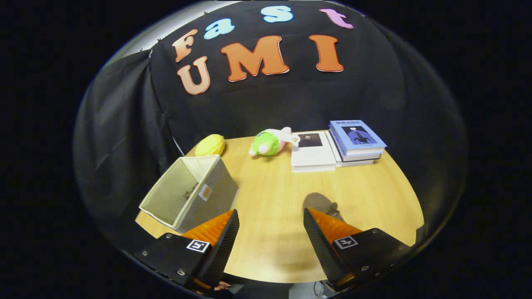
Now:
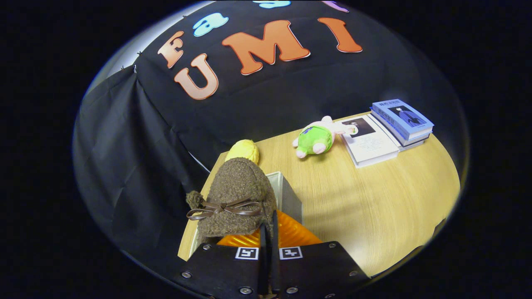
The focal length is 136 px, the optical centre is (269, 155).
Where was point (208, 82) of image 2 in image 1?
[201, 81]
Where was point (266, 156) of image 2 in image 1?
[230, 150]
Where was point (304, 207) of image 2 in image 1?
[238, 192]
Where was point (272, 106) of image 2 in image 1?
[248, 111]
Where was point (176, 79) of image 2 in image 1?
[179, 72]
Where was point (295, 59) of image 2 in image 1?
[274, 73]
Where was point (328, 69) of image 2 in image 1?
[304, 86]
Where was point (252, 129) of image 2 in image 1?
[229, 127]
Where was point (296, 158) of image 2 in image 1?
[250, 156]
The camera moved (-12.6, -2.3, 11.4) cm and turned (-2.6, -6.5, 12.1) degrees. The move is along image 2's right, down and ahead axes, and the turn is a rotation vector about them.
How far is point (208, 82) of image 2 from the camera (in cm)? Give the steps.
Match in image 1: (201, 81)
Lens distortion: too large to triangulate
Estimated depth ≈ 61.4 cm
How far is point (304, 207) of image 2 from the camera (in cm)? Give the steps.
Match in image 1: (238, 192)
Lens distortion: too large to triangulate
Estimated depth ≈ 35.7 cm
